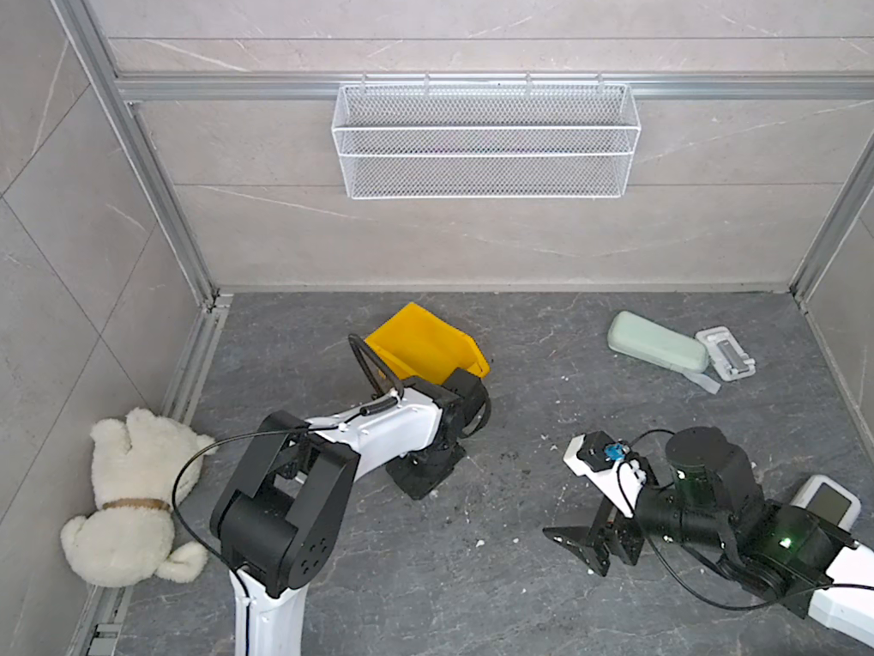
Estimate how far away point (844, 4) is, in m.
0.872
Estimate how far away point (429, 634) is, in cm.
83.2
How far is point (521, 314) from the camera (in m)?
1.195
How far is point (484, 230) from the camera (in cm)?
116.1
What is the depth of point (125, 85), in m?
0.926
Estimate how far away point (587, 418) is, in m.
1.049
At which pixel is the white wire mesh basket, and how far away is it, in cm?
(381, 151), 95.8 cm
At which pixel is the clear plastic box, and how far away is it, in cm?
(731, 360), 111.0 cm
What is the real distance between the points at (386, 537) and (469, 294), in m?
0.512
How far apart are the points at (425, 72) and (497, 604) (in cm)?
76.8
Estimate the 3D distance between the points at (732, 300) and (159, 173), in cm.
106.6
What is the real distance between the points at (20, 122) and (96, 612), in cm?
67.2
